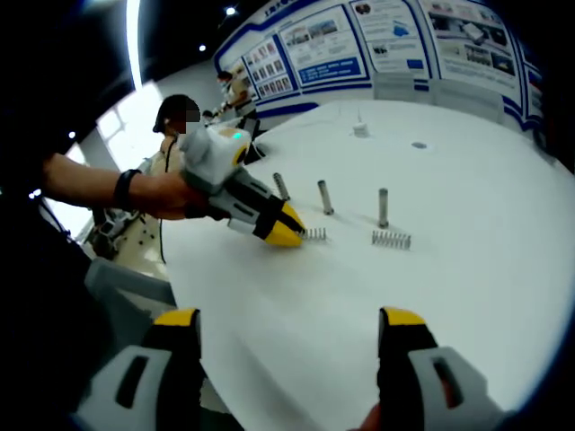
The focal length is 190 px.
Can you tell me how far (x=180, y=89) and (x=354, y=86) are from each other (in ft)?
11.874

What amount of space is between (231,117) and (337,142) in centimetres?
225.9

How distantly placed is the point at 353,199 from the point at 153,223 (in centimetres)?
320.9

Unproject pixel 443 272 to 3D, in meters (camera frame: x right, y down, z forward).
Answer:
(0.176, 0.058, 0.159)

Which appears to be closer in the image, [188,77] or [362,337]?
[362,337]

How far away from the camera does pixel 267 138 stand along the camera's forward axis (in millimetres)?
732

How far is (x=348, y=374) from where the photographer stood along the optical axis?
126mm

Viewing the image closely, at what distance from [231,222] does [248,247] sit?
3.72 inches

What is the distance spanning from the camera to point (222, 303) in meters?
0.229

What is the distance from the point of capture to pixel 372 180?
1.044 ft

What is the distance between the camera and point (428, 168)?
0.290 meters

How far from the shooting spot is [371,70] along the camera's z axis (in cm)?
145.4

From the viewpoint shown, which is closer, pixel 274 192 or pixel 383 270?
pixel 383 270

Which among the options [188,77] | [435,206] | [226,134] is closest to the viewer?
[226,134]

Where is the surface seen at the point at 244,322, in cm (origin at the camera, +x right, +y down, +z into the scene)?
(-5.5, 12.1, 20.0)

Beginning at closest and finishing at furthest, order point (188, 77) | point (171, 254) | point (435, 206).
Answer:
1. point (435, 206)
2. point (171, 254)
3. point (188, 77)

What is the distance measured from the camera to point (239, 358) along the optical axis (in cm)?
16.6

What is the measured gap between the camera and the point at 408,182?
282 millimetres

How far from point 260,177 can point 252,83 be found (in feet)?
11.709

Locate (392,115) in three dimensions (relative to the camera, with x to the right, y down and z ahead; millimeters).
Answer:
(390, -411, 563)

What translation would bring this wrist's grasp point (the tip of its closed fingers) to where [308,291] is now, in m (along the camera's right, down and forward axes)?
(0.017, 0.019, 0.083)

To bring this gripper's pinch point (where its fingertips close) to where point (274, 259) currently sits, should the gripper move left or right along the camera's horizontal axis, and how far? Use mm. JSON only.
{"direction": "left", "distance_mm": 27}

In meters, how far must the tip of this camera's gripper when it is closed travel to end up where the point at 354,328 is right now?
0.082

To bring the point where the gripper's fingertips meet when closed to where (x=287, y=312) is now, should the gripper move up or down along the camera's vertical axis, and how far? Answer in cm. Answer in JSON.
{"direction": "down", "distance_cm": 4.1}

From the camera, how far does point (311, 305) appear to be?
19.5cm

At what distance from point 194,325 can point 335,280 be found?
0.533ft

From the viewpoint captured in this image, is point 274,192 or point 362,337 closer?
point 362,337
